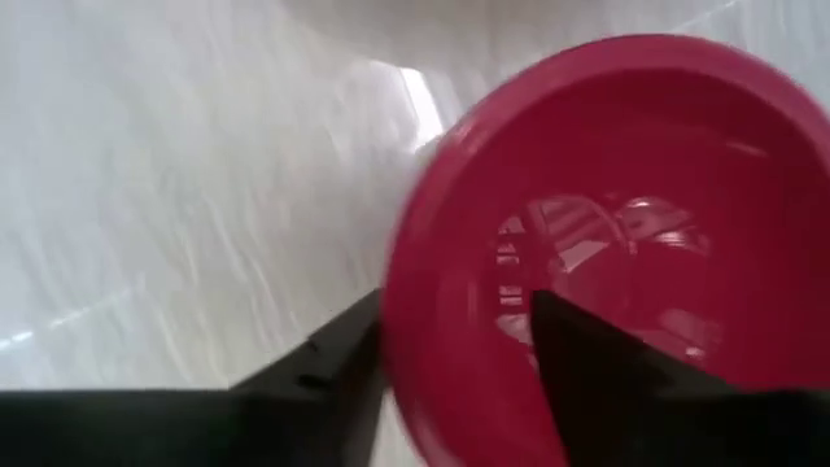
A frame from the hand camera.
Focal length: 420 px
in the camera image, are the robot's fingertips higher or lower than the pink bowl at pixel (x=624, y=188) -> Lower.
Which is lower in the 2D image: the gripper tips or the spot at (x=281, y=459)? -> The spot at (x=281, y=459).
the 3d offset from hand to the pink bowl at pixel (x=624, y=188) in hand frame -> Right by 1.8 inches; up by 1.1 inches; forward by 0.6 inches.
